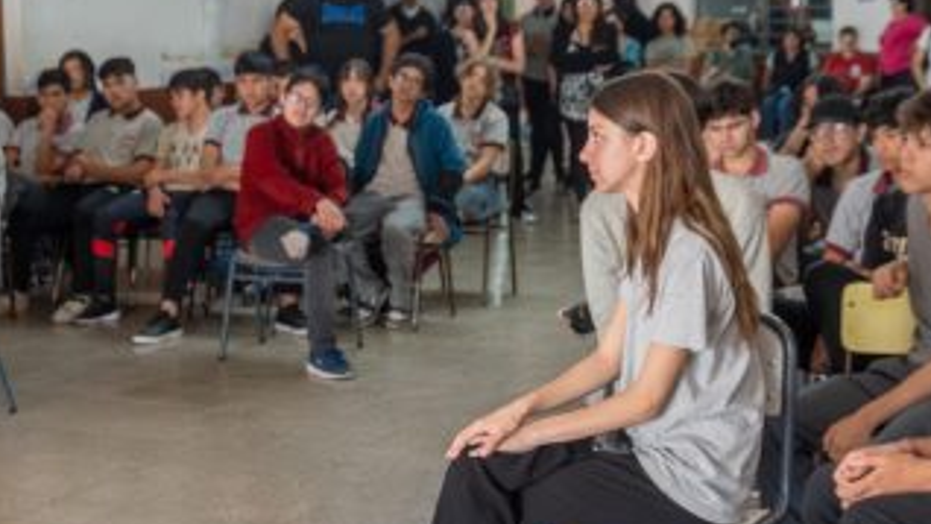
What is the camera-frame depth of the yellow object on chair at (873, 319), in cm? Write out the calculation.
Opposite edges: (838, 323), (916, 323)
Physical size parallel to the image plane ≈ 18.2 cm
Apparent size = 916 - 838 = 78 px
Focal length ≈ 1830 px
Distance from the camera = focal length · physical size / apparent size = 1830 · 18.2 / 78 = 427.0 cm
